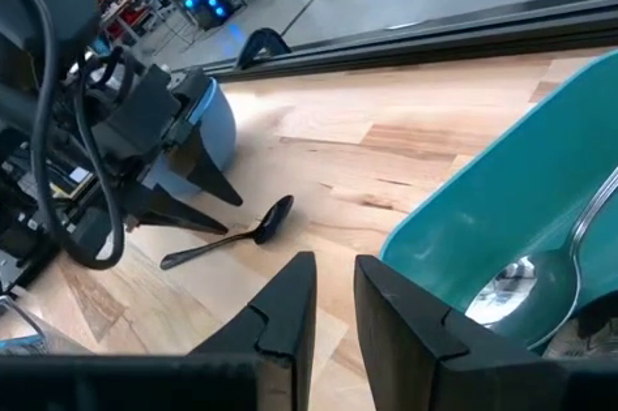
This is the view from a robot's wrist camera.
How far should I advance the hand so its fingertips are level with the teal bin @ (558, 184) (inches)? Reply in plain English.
Ignoring sideways offset, the teal bin @ (558, 184) is ahead of the fingertips along the gripper's pointing direction by 3.5 in.
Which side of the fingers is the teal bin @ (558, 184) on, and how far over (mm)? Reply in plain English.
Relative to the jaws, the side-to-side position of the teal bin @ (558, 184) is 110 mm to the right.
